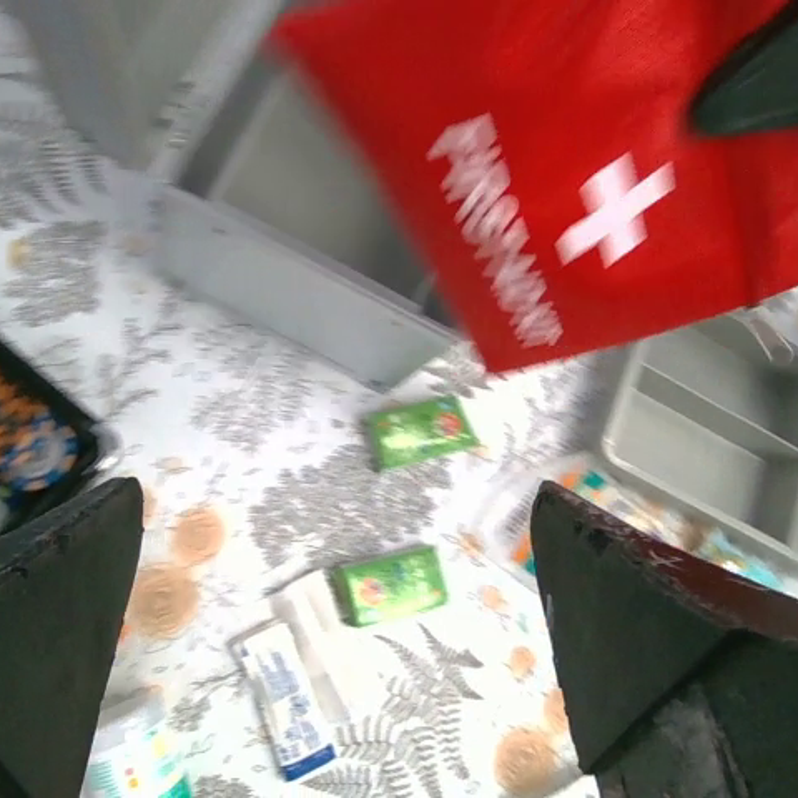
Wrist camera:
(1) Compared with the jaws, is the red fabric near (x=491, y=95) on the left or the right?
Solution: Right.
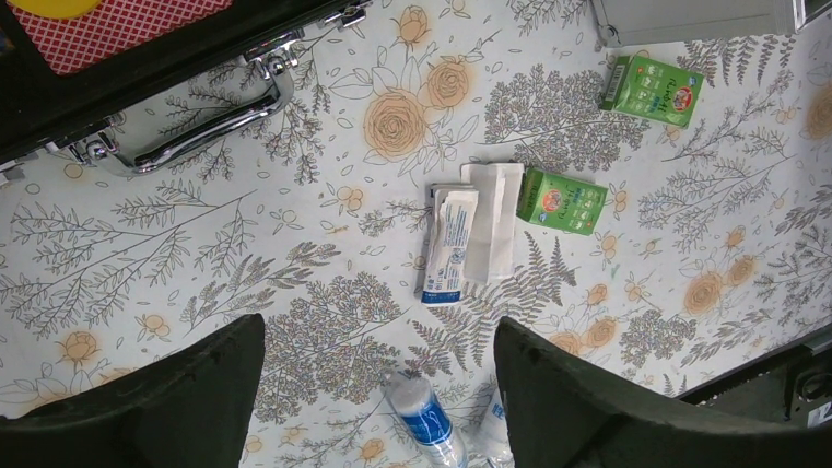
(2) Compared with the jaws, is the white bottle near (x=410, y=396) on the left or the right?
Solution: Right.
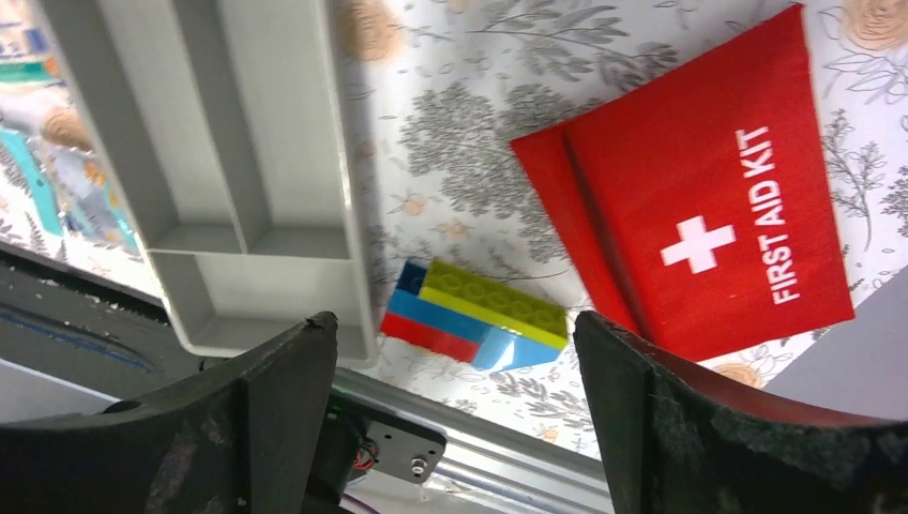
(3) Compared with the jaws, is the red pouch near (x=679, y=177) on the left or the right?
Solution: Right.
